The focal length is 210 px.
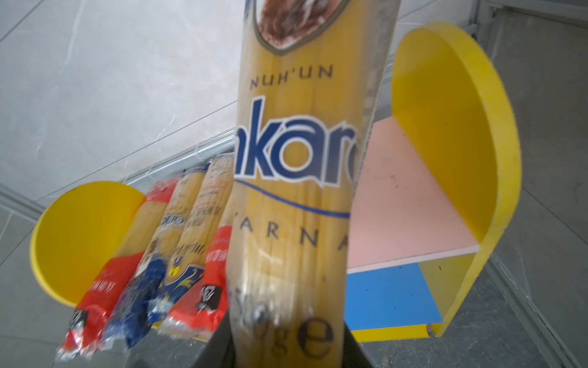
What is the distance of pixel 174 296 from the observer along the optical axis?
9.17 inches

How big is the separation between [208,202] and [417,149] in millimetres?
295

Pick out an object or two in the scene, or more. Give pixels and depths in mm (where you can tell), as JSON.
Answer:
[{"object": "held Ankara bag", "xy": [296, 178]}, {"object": "red-ended pack", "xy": [216, 264], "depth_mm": 214}]

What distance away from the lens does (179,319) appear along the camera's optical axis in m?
0.203

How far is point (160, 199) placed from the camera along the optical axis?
39.0 centimetres

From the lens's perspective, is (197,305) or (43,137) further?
(43,137)

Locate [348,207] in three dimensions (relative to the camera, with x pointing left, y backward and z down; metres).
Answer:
(-0.017, -0.053, 0.006)

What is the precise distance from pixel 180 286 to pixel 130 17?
1.311ft

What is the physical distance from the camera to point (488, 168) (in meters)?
0.141

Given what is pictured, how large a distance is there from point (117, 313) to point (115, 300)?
0.035 meters

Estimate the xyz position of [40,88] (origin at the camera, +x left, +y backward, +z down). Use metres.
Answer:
(0.479, -0.408, -0.179)

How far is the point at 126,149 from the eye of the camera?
51.4 centimetres

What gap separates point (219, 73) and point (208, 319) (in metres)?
0.382

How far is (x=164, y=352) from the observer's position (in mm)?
679

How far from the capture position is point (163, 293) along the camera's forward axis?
9.56 inches

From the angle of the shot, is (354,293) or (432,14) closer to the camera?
(432,14)

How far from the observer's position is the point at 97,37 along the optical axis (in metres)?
0.352

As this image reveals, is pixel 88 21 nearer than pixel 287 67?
No
